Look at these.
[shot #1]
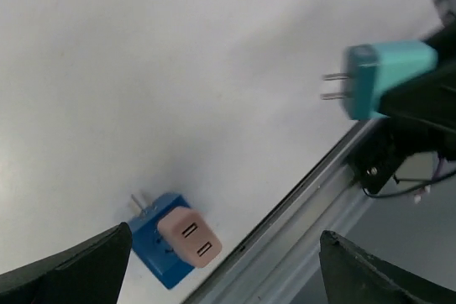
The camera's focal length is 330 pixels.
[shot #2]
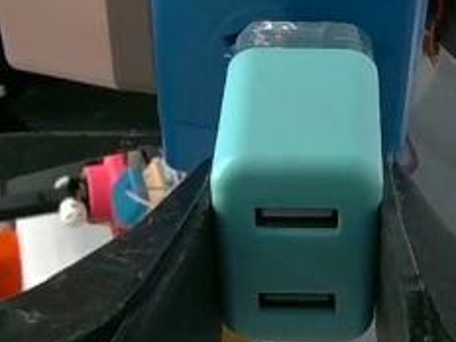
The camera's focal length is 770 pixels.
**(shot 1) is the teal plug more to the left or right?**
right

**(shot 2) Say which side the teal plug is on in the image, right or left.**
right

